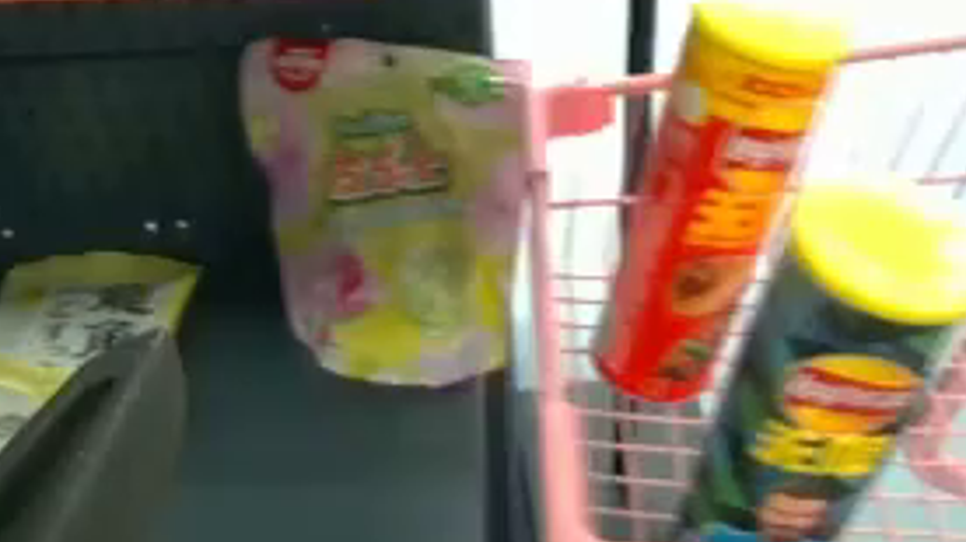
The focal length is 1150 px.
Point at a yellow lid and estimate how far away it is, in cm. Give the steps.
Pixel: (768, 36)
Endpoints: (695, 24), (843, 50)
Size in the image = √((843 − 695)² + (50 − 24)²) = 150 px
Physical size ≈ 5.9 cm
Depth = focal length × physical size ÷ size in the image = 1150 × 5.9 ÷ 150 = 45.2 cm
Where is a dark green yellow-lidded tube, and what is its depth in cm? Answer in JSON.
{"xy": [824, 410], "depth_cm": 39.3}
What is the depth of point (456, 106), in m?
0.647
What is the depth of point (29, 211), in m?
0.774
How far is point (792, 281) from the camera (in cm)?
37.0
